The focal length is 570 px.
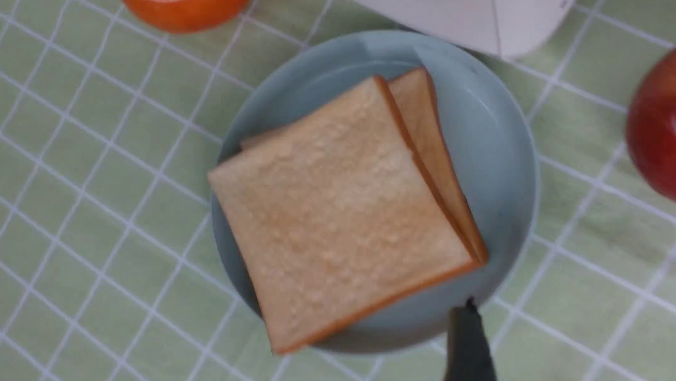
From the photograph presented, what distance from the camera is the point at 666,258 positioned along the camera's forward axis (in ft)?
0.900

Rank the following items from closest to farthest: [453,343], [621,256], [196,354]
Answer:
1. [453,343]
2. [621,256]
3. [196,354]

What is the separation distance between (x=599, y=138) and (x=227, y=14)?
0.737 feet

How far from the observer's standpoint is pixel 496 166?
0.305m

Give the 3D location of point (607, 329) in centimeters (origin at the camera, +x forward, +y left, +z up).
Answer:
(28.0, -13.5, -6.9)

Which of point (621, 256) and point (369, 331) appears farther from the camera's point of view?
point (369, 331)

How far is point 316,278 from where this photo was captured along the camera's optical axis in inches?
11.78

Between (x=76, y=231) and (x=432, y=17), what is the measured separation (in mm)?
290

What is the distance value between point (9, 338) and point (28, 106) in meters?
0.172

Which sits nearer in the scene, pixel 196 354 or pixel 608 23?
pixel 608 23

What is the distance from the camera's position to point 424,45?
0.313 metres

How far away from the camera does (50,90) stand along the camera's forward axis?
44.2cm

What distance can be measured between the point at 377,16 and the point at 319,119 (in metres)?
0.079

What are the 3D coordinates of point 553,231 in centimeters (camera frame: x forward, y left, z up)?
(29.4, -11.2, -2.2)

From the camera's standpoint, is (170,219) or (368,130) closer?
(368,130)

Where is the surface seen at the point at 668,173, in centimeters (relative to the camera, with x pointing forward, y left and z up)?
(23.3, -13.7, 0.7)

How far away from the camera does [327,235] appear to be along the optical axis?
0.981 feet

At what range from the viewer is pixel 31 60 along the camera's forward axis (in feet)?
1.492

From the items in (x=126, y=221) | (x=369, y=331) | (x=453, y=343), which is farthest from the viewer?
(x=126, y=221)

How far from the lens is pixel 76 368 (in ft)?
1.288

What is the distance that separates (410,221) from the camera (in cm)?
28.4

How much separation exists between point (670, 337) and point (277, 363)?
21.2 centimetres

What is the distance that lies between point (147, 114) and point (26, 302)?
160 mm
